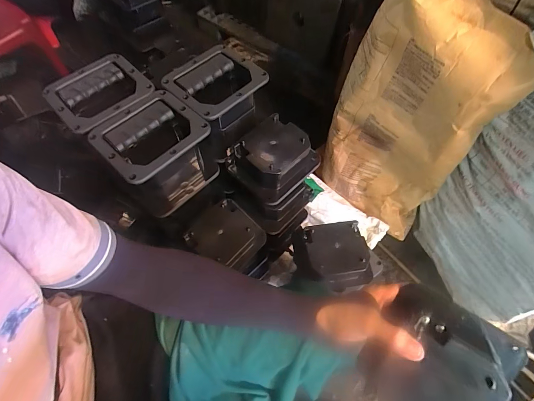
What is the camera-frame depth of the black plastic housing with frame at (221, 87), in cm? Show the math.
Edge pixels: (189, 61), (252, 109)
Real size across the line of sight: about 14.3 cm
Size in the image = sqrt((252 - 189)^2 + (109 - 61)^2) = 79 px
Focal length: about 300 px
Depth = focal length * real size / size in the image = 300 * 14.3 / 79 = 54.3 cm
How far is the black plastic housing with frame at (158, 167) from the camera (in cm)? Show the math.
Edge pixels: (129, 107), (194, 195)
Real size across the line of sight: about 18.8 cm
Size in the image = sqrt((194 - 129)^2 + (195 - 107)^2) = 109 px
Depth = focal length * real size / size in the image = 300 * 18.8 / 109 = 51.7 cm
